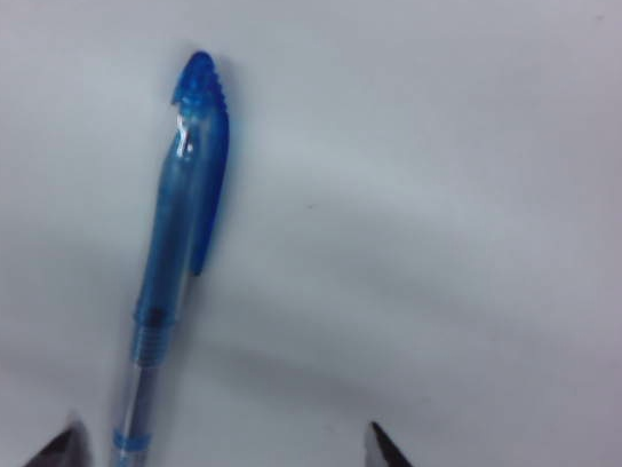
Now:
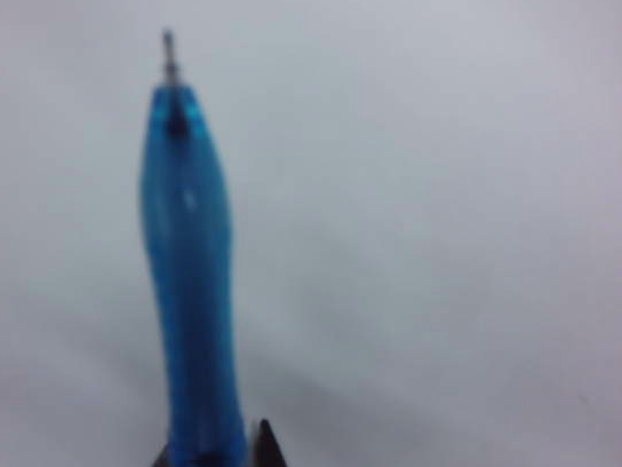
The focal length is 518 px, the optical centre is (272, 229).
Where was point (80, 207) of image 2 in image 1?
out of view
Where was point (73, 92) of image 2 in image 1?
out of view
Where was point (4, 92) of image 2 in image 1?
out of view
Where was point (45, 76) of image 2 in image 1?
out of view
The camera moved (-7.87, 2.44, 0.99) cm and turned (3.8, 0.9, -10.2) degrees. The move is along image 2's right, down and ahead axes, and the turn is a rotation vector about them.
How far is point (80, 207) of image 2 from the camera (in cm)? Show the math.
Same point in image 1: out of view, so can't triangulate
Depth: about 13.8 cm
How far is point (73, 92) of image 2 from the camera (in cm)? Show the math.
Same point in image 1: out of view, so can't triangulate
Depth: about 13.4 cm
